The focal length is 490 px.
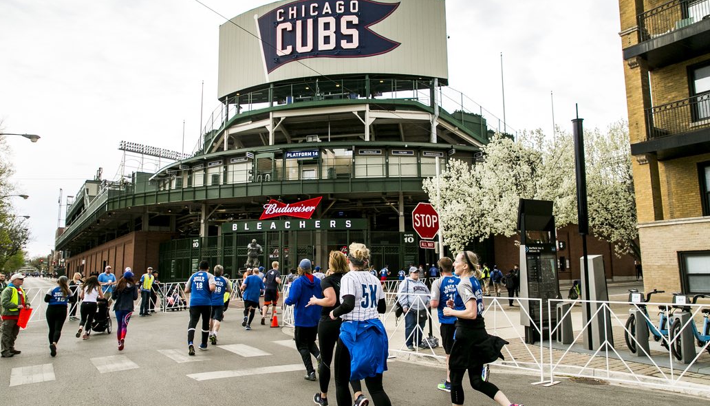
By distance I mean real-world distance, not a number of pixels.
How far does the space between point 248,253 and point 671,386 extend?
90.2ft

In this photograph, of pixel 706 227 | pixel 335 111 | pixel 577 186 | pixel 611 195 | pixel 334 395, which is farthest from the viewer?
pixel 335 111

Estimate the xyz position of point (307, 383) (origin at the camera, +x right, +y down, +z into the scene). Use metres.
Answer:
(-0.71, 2.71, 7.37)

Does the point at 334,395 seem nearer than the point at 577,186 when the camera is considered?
Yes

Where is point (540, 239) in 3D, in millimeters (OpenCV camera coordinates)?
(4356, 847, 11473)

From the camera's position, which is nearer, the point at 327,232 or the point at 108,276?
the point at 108,276

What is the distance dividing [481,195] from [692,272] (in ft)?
34.8

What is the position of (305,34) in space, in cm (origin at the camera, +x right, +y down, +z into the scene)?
(-394, -1336, 3863)

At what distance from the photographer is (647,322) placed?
8.75m

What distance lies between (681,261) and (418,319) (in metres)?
11.1

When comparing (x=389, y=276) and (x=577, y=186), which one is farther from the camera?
(x=389, y=276)

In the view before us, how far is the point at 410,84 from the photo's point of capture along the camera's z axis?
130 feet

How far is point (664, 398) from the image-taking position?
255 inches

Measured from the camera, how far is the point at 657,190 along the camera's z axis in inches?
688

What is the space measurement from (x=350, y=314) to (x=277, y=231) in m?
27.4

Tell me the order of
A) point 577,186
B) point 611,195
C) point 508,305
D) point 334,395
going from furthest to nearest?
point 611,195 → point 508,305 → point 577,186 → point 334,395

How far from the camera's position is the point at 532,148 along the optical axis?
84.2 feet

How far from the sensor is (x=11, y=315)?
9967 millimetres

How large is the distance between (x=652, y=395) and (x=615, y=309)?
10596 mm

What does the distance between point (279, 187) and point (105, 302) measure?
2091 cm

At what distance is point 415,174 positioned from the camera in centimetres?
3309

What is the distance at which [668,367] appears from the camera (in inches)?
308

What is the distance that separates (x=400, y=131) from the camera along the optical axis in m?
39.5
